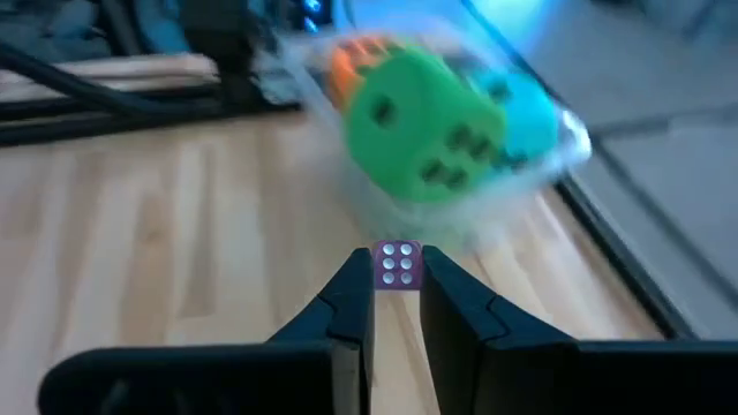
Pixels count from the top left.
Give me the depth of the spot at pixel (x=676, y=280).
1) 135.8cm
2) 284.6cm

1

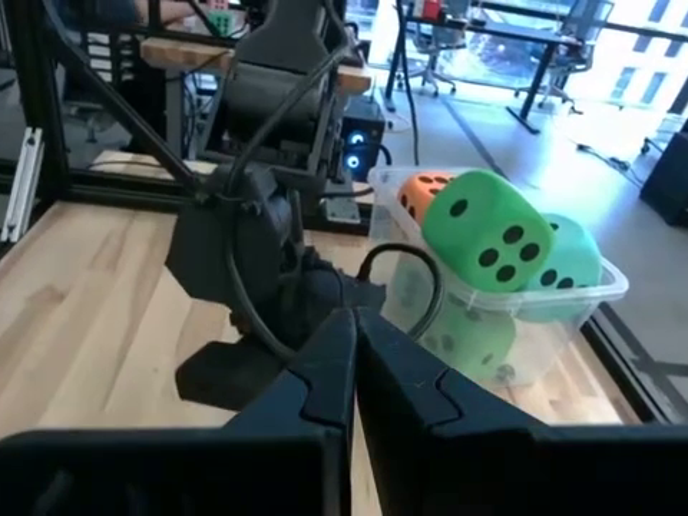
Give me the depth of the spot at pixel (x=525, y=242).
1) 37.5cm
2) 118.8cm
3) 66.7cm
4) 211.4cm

1

